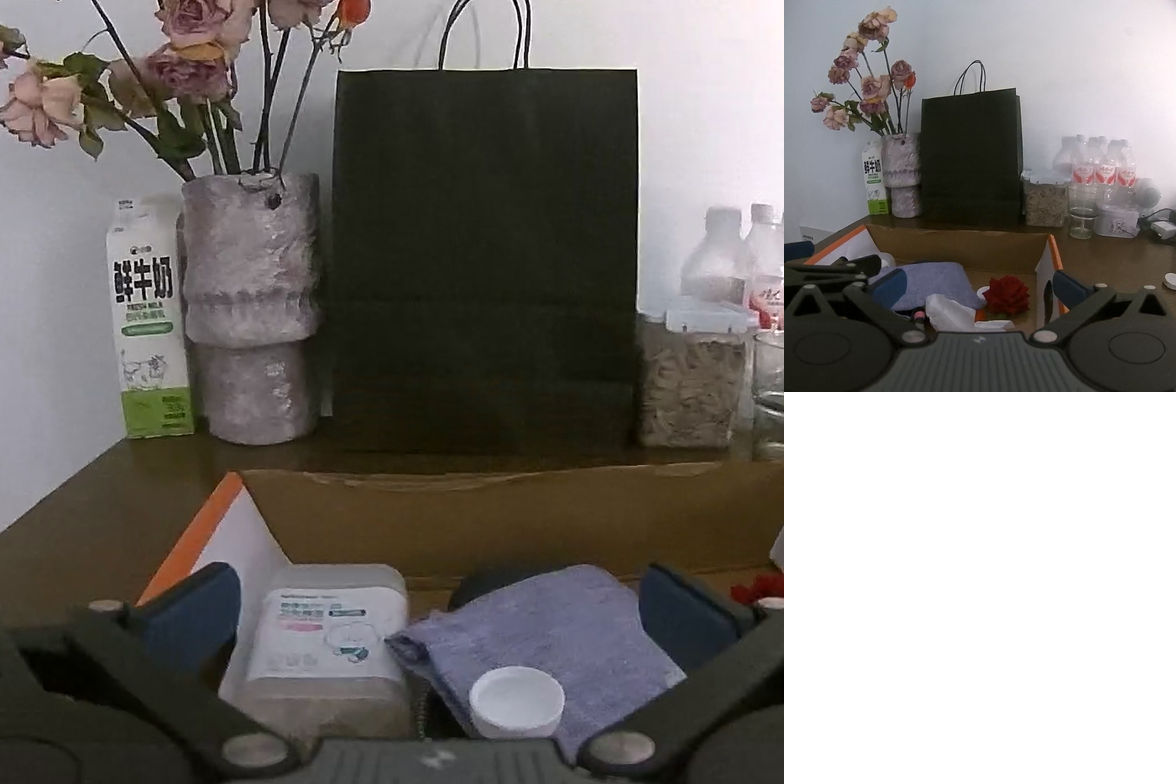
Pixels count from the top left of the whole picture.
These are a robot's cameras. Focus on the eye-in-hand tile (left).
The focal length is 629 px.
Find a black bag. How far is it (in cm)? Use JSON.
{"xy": [488, 254], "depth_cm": 49.4}
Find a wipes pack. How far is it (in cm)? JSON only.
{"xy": [333, 636], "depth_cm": 23.3}
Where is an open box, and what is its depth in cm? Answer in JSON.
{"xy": [531, 515], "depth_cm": 32.7}
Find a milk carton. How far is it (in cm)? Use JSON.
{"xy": [149, 321], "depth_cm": 54.4}
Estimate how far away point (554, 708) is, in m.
0.184
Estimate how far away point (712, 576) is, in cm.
34.0
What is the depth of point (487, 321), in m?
0.509
